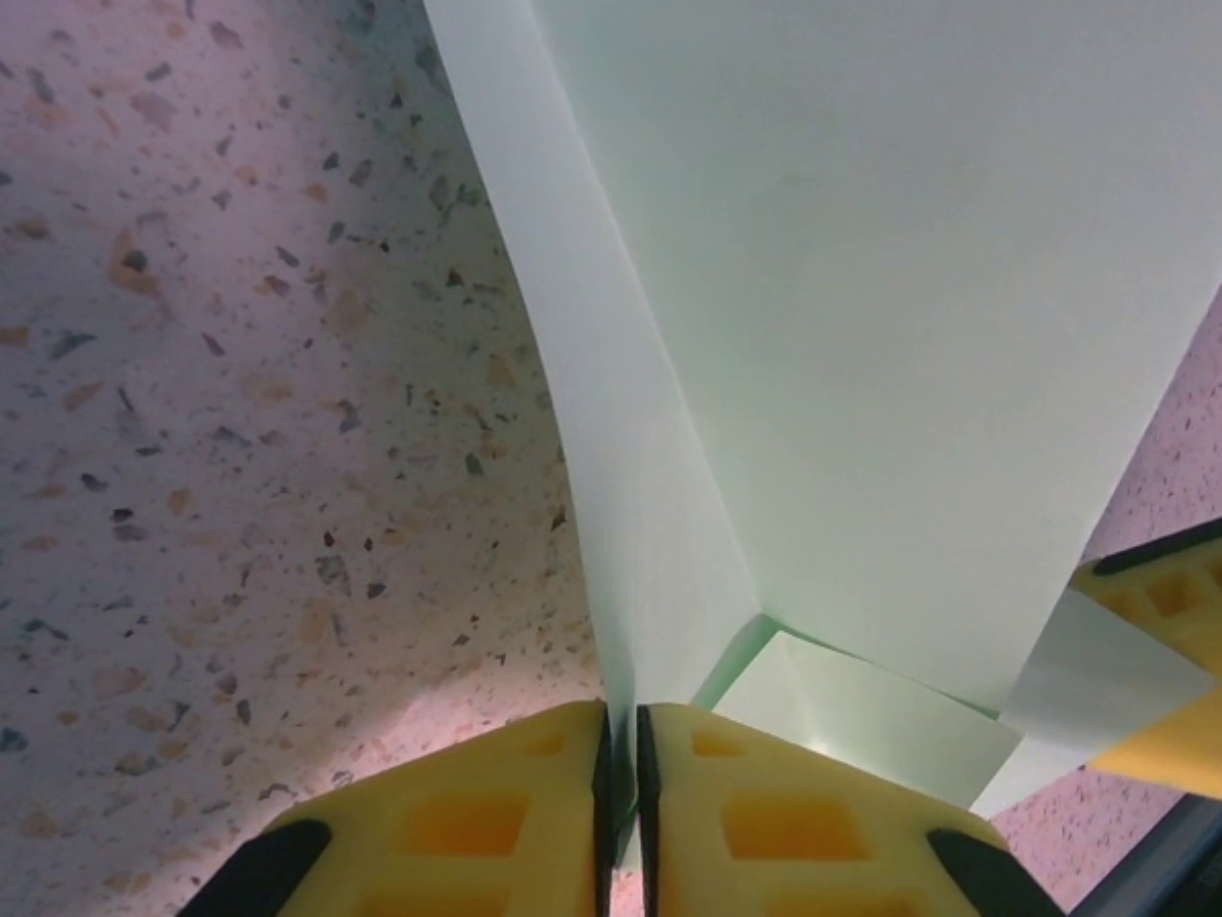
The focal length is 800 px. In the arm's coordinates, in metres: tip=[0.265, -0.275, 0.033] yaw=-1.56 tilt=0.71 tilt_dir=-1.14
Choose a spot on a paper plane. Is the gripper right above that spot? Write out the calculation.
Paper plane: at (905, 326)
Going straight down, the gripper lands at: (528, 667)
Gap right in the picture ≈ 0.026 m
Gap up in the picture ≈ 0.048 m
Picture right, in the arm's axes = (cos(yaw), sin(yaw)) = (cos(-1.56), sin(-1.56)) = (0.011, -1.000)
Picture up, in the arm's axes = (-sin(yaw), cos(yaw)) = (1.000, 0.011)
Move = gap right · picture right + gap up · picture up = 0.026 · (0.011, -1.000) + 0.048 · (1.000, 0.011) = (0.048, -0.025) m
Goal = tip + move = (0.265, -0.275) + (0.048, -0.025) = (0.313, -0.300) m
Length of the move = √(0.048² + (-0.025)²) = 0.054 m
Lined up (within 0.02 m)? 0.054 ≥ 0.02, so no
